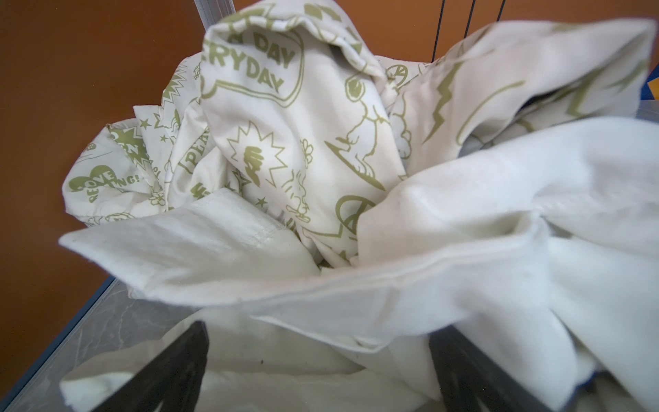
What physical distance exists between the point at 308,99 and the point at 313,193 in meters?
0.042

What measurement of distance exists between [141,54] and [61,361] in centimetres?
30.2

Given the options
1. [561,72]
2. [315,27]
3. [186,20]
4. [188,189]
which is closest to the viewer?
[561,72]

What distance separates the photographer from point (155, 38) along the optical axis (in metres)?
0.296

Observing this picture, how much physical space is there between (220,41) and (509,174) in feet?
0.387

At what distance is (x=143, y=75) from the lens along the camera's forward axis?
28.6cm

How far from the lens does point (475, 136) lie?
0.080m

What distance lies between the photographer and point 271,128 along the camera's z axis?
113mm

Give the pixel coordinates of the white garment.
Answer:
[463, 220]

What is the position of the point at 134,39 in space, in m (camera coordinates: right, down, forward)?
(-0.224, -0.180, 0.272)

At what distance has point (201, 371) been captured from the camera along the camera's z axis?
0.279ft

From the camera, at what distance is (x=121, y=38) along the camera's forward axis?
259 millimetres

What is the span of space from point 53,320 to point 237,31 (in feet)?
1.004

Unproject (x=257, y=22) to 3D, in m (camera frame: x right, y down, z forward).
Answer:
(-0.026, -0.067, 0.092)

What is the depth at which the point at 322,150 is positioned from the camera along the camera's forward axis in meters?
0.113

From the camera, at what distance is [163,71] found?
31.1 cm

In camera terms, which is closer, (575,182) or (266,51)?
(575,182)

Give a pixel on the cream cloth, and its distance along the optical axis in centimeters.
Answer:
(285, 124), 11.5 centimeters

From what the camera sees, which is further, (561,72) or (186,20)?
(186,20)
